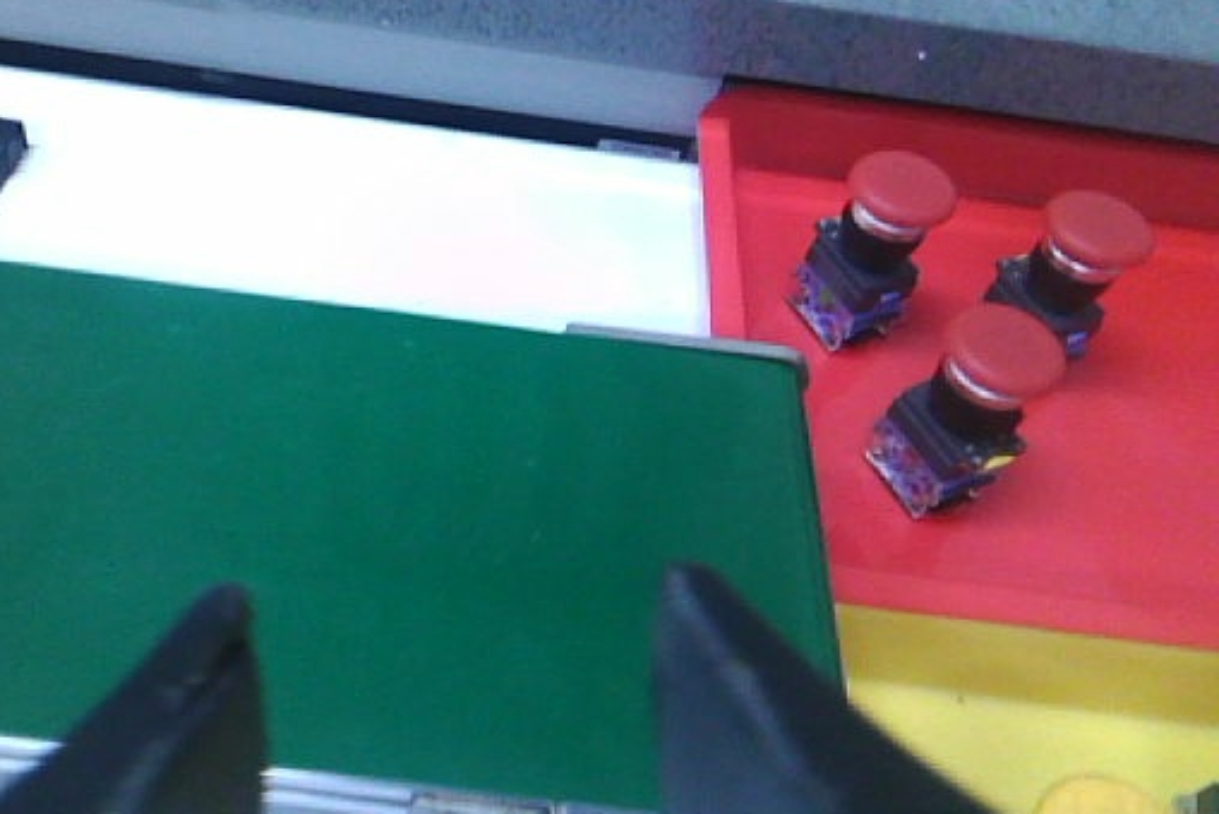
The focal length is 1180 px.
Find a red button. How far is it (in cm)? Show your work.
Location: (901, 188)
Opposite edges: (856, 166), (950, 213)
Apparent span = sqrt((950 - 856)^2 + (213 - 166)^2) = 105 px
True span ≈ 3.6 cm
Distance from the camera = focal length * true span / apparent span = 1180 * 3.6 / 105 = 40.5 cm
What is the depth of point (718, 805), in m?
0.090
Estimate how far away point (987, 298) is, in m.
0.460
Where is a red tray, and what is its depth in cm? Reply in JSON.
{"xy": [1093, 539], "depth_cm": 42.3}
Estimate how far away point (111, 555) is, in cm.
31.0
